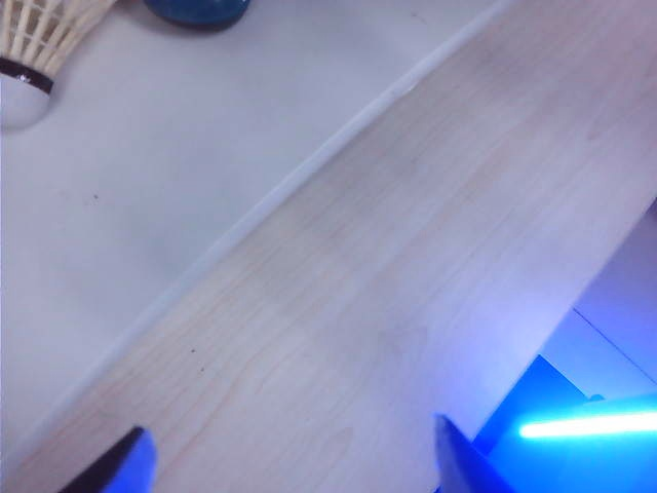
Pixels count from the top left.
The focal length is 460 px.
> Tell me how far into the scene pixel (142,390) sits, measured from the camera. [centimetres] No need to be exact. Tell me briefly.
Approximately 24 cm.
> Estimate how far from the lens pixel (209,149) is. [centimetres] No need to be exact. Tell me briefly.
The depth is 21 cm.
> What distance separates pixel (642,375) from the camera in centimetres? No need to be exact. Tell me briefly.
Its depth is about 102 cm.
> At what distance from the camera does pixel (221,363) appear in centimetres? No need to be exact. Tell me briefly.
Roughly 24 cm from the viewpoint.
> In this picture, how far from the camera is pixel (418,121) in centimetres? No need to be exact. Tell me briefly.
Roughly 30 cm.
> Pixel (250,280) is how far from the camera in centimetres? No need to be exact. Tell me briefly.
Roughly 26 cm.
